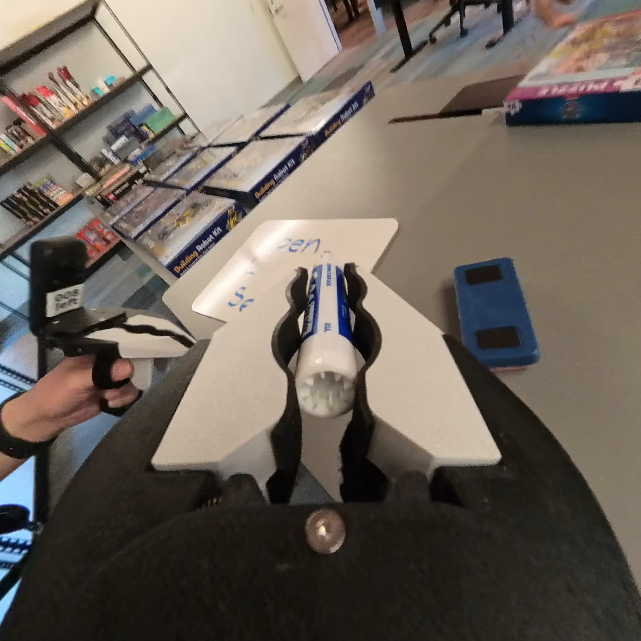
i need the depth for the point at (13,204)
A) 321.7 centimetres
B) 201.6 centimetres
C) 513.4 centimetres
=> A
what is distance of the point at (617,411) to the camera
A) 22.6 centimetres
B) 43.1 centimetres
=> A
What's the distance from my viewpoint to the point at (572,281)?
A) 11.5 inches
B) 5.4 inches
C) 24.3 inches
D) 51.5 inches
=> A
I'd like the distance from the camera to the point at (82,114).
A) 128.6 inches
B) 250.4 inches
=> A
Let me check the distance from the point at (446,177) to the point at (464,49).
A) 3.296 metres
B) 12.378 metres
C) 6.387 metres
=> A
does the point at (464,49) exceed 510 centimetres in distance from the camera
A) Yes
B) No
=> B
